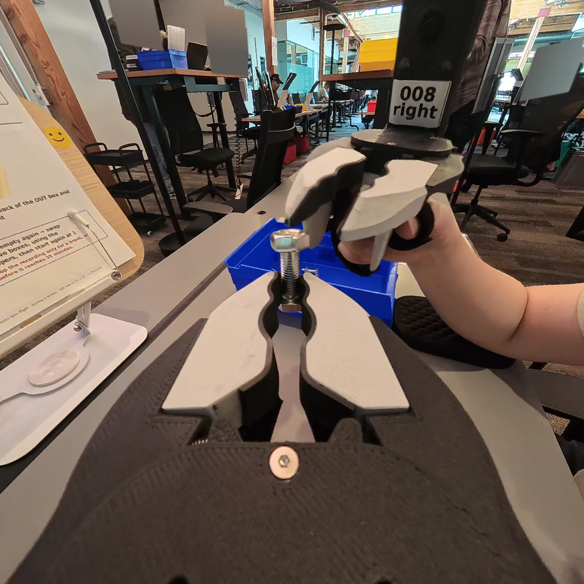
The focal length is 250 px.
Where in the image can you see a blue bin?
(347, 290)

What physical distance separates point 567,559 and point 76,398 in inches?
22.18

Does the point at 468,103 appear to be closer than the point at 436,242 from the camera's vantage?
No

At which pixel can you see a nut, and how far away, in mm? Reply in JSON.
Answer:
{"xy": [290, 307], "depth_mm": 131}

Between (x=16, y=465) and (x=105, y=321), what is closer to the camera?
(x=16, y=465)

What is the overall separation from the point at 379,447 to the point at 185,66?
2688 mm

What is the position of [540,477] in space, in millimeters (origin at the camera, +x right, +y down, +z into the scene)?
(267, 199, 263)

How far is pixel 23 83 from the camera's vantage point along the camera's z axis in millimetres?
3030

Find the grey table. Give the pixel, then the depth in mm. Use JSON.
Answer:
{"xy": [189, 268], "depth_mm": 603}

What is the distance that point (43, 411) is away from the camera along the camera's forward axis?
327 millimetres

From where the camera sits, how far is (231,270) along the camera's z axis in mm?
436

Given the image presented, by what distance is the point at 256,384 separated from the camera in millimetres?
70

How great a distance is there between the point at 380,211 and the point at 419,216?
5.9 cm

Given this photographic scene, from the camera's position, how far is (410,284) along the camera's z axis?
52.9cm

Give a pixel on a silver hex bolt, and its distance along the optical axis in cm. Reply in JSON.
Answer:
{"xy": [289, 252], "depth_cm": 11.8}

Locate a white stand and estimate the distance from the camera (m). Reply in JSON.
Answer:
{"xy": [112, 347], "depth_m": 0.413}

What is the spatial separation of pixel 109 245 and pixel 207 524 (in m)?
0.399

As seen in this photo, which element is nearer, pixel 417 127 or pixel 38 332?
pixel 417 127

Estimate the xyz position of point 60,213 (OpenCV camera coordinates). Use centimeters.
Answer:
(-28.6, -9.7, 30.2)

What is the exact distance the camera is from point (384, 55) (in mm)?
1476

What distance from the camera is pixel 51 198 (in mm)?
296

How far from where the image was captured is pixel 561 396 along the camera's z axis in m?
0.436
